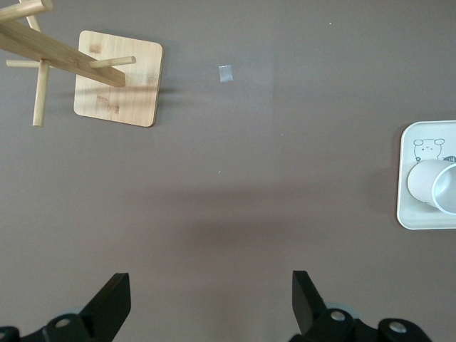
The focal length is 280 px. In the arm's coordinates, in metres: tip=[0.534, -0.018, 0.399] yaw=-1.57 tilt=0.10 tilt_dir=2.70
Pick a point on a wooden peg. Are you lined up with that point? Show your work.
Wooden peg: at (43, 73)
Where the gripper would land: (233, 169)
Error right in the image ≈ -0.212 m
Error up in the image ≈ 0.153 m
Image right, in the arm's axes = (cos(yaw), sin(yaw)) = (cos(-1.57), sin(-1.57)) = (0.001, -1.000)
Image up, in the arm's axes = (-sin(yaw), cos(yaw)) = (1.000, 0.001)
Move = error right × image right + error up × image up = -0.212 × (0.001, -1.000) + 0.153 × (1.000, 0.001) = (0.153, 0.212) m
New position = tip + move = (0.534, -0.018) + (0.153, 0.212) = (0.687, 0.194) m
Distance to move = √(0.153² + 0.212²) = 0.261 m
Lined up (within 0.02 m)? 0.261 ≥ 0.02, so no
